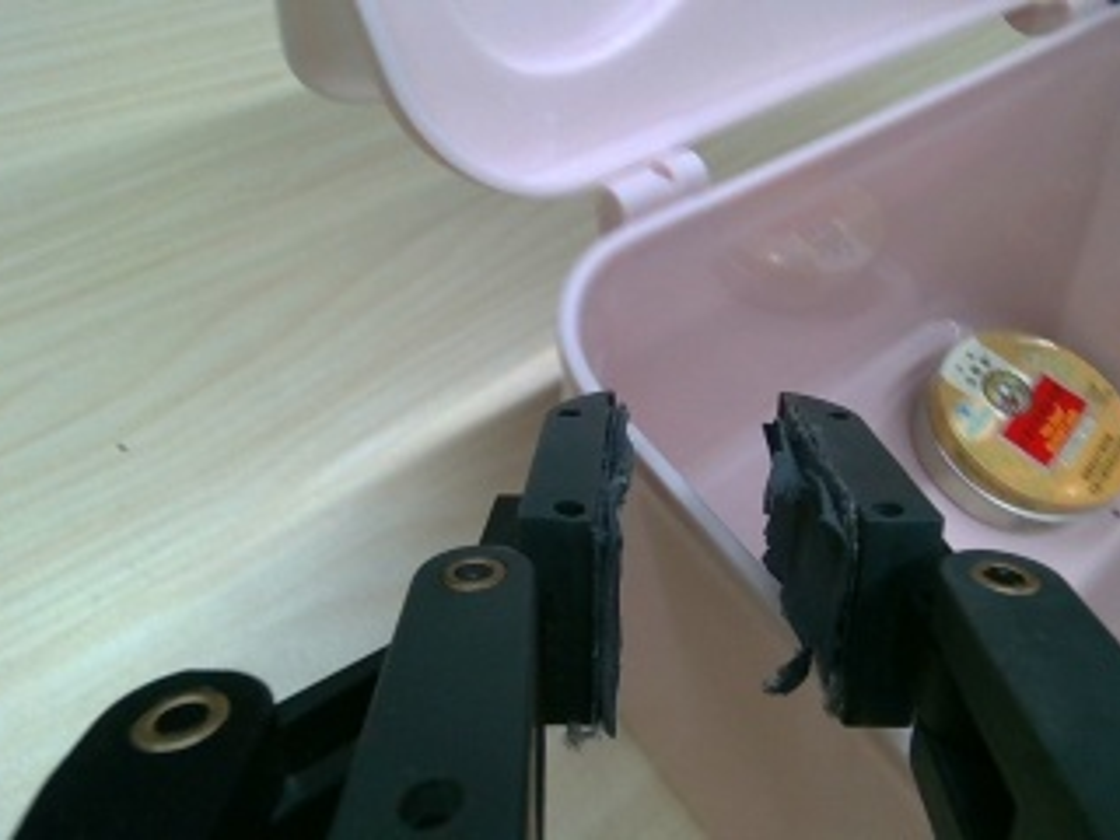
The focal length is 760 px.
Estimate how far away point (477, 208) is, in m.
0.306
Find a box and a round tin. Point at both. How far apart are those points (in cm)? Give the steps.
Box: pixel (1111, 201), depth ≈ 24.0 cm
Round tin: pixel (1023, 425), depth ≈ 24.8 cm
Offset in the image plane ≈ 7.5 cm
Depth offset = 24.8 − 24.0 = 0.8 cm
Distance = √(offset in the image plane² + depth offset²) = √(7.5² + 0.8²) = 7.5 cm
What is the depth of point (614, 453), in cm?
9.1
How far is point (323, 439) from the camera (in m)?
0.240
